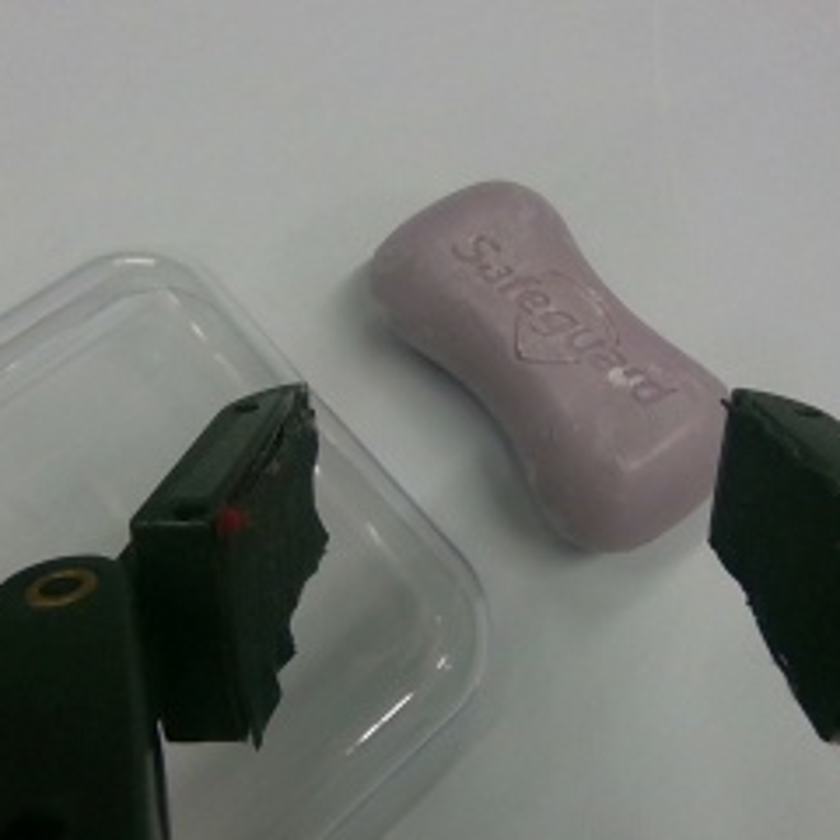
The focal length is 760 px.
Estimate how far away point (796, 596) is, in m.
0.082
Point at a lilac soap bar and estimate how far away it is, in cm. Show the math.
Position in the image: (491, 292)
Edges: (435, 203), (685, 514)
Apparent size = sqrt((685 - 435)^2 + (514 - 203)^2) = 399 px
True size: about 8.9 cm
Depth = focal length * true size / apparent size = 760 * 8.9 / 399 = 17.0 cm
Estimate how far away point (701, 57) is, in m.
0.238
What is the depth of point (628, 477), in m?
0.154
